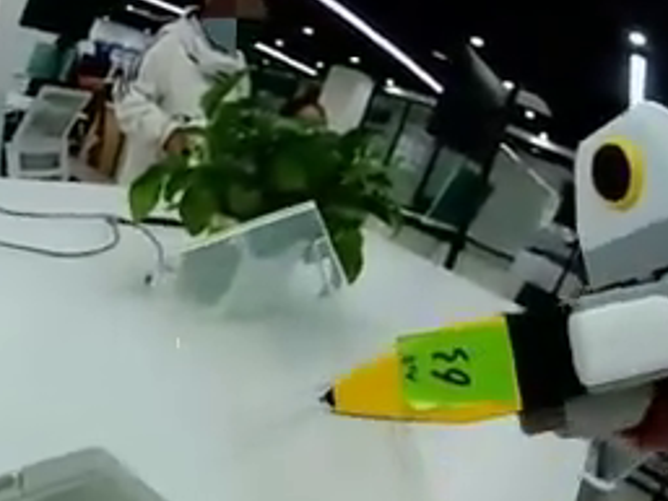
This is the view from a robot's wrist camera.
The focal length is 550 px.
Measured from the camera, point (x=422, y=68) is 5.72 m away.
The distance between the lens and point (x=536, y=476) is 0.58 m.
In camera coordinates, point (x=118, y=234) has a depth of 0.89 m.
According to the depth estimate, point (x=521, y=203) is 5.41 m from the camera.
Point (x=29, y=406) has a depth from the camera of 0.37 m.
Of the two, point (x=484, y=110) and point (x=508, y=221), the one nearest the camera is point (x=484, y=110).
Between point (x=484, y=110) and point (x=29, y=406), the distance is 2.02 m.
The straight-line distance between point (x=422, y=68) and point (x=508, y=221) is 1.88 m.
